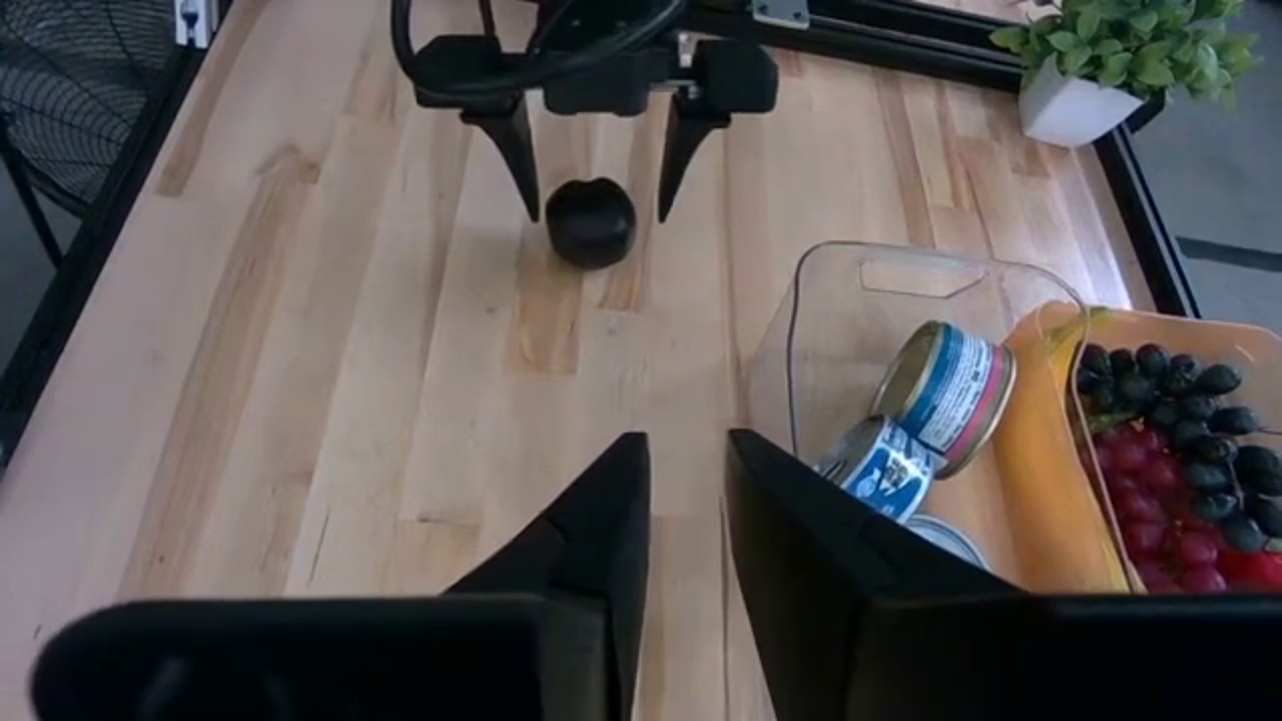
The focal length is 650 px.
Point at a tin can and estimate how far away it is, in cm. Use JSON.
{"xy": [942, 397], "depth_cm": 33.8}
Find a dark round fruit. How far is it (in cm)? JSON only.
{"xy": [1234, 421], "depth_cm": 37.4}
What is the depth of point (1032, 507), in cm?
38.7
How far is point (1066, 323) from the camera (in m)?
0.386
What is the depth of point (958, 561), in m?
0.064
